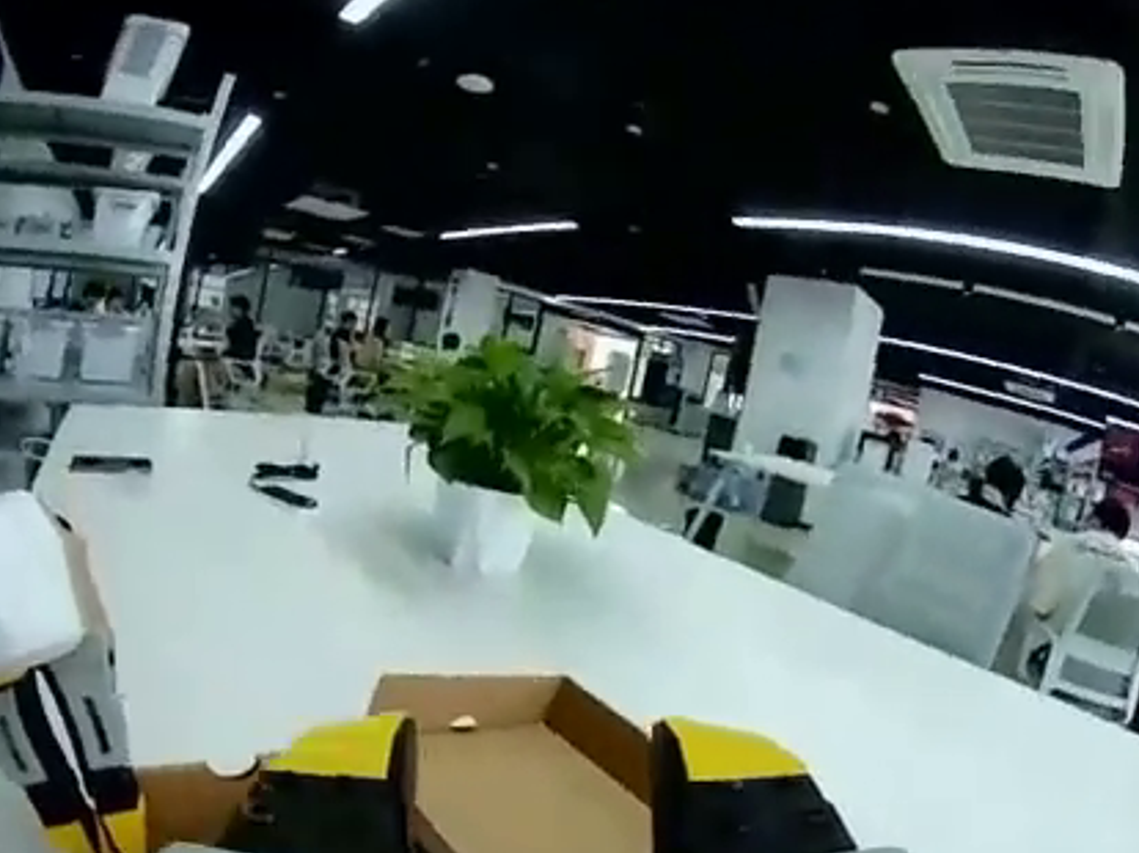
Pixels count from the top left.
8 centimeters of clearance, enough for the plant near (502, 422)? no
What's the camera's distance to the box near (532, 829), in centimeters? approximately 25.7 centimeters
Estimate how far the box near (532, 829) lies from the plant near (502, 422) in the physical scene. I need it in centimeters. approximately 54.0 centimeters
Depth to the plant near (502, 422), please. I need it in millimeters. approximately 740 millimeters
